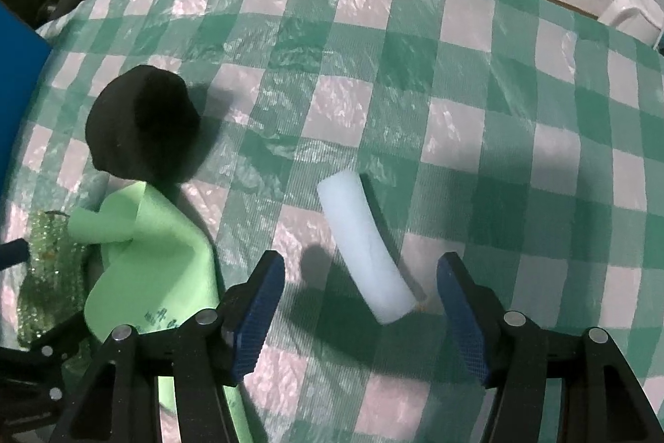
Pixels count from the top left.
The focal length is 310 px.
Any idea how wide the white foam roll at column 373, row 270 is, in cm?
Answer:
2.0 cm.
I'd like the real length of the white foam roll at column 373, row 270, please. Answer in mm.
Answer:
73 mm.
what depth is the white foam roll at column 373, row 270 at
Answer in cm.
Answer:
13.5 cm.
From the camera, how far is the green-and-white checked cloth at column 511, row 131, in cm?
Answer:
14.4 cm.
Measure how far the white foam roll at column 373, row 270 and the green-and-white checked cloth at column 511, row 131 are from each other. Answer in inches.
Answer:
3.9 in.
